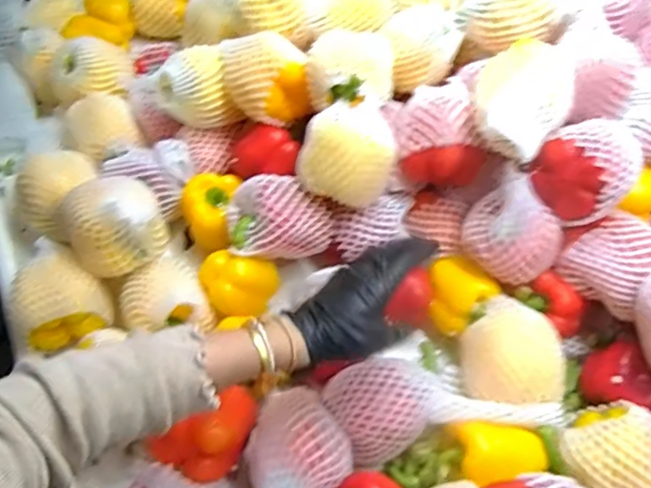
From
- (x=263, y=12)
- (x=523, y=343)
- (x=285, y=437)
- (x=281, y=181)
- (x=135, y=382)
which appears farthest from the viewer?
(x=263, y=12)

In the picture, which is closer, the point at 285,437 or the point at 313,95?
the point at 285,437

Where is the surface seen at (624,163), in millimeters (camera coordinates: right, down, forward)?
(288, -77, 564)

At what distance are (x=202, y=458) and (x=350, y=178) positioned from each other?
12.22 inches

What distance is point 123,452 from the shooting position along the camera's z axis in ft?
1.856

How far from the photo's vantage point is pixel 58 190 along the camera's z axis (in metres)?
0.646

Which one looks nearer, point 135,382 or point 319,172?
point 135,382

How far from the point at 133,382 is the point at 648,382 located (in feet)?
1.600

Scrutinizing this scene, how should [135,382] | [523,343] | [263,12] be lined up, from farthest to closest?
[263,12]
[523,343]
[135,382]

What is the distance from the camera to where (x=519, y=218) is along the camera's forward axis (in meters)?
0.590

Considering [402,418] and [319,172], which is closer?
[402,418]

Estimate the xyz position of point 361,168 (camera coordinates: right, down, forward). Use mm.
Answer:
(37, -78, 598)

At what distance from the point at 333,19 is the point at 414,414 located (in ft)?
1.546

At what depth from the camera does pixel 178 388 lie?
390mm

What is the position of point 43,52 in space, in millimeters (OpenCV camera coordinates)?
(-381, -258, 754)

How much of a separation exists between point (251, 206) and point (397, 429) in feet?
0.903

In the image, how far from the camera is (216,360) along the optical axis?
15.96 inches

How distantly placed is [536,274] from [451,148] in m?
0.163

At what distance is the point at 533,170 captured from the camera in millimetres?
605

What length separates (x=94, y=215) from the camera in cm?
55.7

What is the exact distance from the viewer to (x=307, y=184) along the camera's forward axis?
606 mm

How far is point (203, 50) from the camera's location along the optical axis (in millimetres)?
671

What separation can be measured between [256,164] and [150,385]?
350mm
